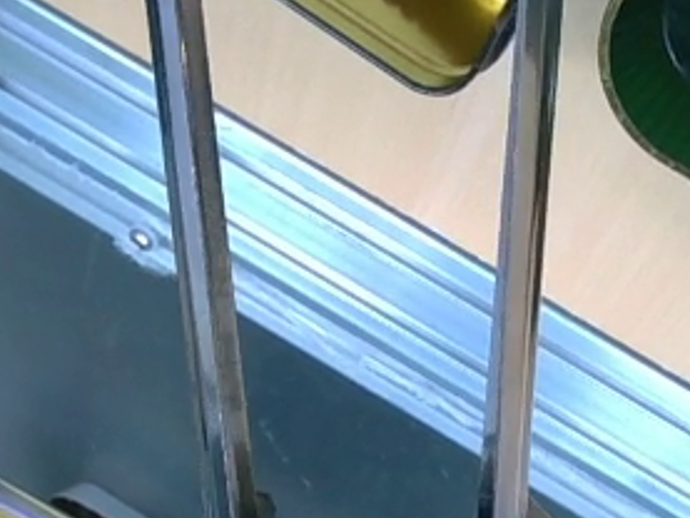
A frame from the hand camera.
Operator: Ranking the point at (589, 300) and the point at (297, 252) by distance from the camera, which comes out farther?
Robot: The point at (297, 252)
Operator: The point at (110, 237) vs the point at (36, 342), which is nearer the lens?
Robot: The point at (110, 237)
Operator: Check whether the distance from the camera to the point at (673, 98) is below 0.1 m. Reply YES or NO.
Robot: NO
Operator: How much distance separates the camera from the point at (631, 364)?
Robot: Approximately 0.319 m
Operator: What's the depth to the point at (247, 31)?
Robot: Approximately 0.312 m
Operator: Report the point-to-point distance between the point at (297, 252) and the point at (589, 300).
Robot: Approximately 0.110 m
